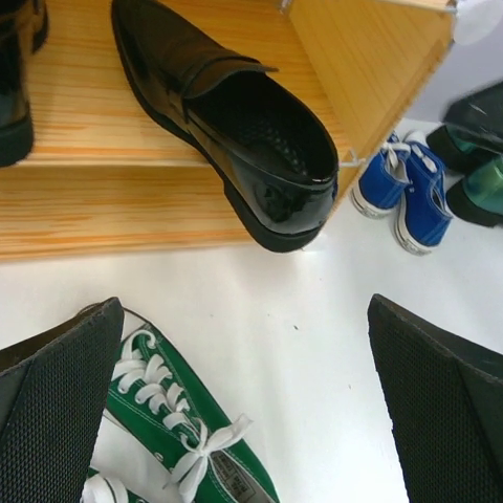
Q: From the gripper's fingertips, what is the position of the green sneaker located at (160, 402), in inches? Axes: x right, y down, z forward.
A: (-2.7, 4.1, 7.4)
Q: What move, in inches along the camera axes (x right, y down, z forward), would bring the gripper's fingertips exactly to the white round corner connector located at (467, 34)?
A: (6.5, -7.1, 6.0)
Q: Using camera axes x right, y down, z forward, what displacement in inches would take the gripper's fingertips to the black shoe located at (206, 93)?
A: (-1.2, -5.6, 6.7)
